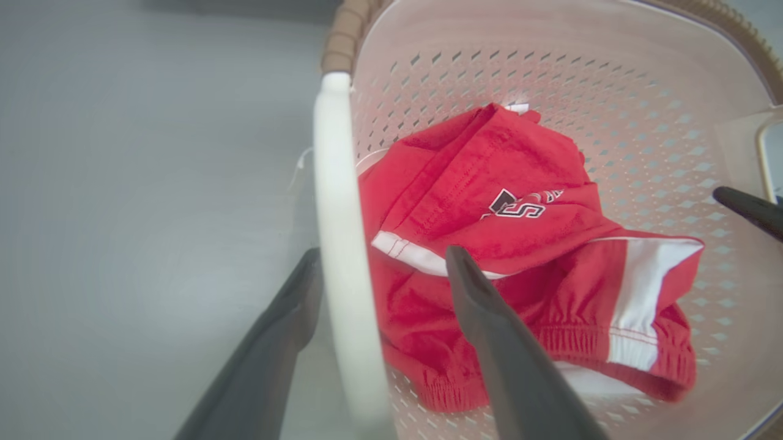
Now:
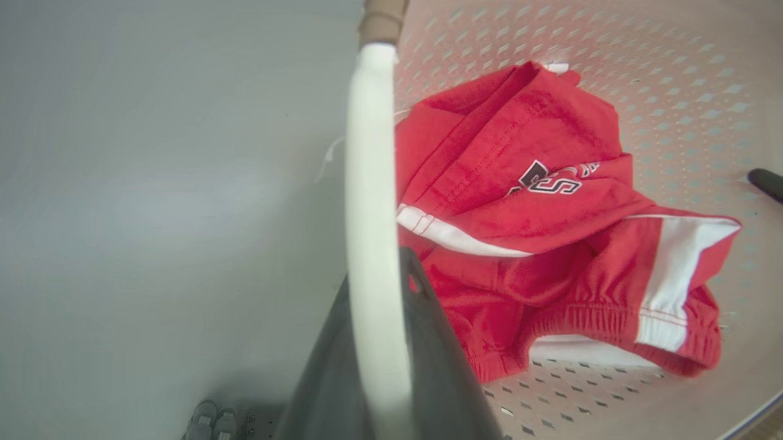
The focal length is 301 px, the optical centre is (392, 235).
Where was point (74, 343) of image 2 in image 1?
out of view
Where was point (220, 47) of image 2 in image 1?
[191, 226]
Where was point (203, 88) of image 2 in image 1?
[157, 296]
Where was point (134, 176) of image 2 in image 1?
out of view
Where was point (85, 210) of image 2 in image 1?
out of view
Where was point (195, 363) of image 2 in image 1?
out of view
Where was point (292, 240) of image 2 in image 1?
out of view
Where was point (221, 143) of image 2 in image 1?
[182, 390]
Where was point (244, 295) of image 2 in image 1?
out of view
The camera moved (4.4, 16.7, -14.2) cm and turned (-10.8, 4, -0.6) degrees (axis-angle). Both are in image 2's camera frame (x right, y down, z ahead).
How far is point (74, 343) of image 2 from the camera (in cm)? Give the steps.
Same point in image 1: out of view, so can't triangulate
Depth: about 29.8 cm
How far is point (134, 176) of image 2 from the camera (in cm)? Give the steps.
Same point in image 1: out of view, so can't triangulate
Depth: about 30.9 cm
